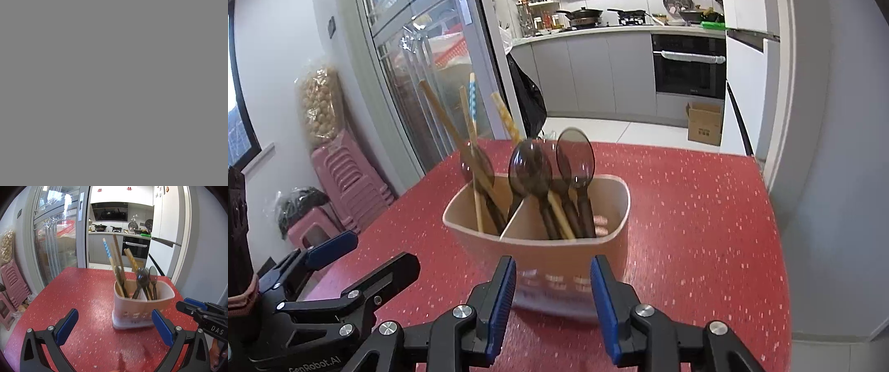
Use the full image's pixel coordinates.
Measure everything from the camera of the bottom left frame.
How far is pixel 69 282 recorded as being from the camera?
0.437 metres

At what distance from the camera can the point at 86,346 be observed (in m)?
0.190

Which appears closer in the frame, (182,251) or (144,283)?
(144,283)

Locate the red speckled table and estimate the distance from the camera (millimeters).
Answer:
(70, 294), 360 millimeters

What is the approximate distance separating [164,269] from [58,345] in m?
0.801

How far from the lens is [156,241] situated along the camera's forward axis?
3.134 feet

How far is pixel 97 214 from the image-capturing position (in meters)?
1.813

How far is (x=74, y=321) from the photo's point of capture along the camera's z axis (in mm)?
96

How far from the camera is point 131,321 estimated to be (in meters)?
0.226

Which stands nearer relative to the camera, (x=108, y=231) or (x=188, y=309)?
(x=188, y=309)

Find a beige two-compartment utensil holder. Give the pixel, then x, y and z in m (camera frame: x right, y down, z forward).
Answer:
(142, 305), at (0.061, 0.048, 0.183)

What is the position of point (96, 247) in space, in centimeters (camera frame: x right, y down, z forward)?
(-43.4, -86.7, 194.8)

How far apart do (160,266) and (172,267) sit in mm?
223

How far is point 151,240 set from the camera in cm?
115.5

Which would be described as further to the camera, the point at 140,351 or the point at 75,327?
the point at 75,327

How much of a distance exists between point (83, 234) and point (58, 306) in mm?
454

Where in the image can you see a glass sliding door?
[57,243]

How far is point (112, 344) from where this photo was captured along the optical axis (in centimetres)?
20.4

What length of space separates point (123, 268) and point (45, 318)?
1.058 feet

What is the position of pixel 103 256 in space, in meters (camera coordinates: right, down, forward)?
(-0.268, -0.654, 2.051)
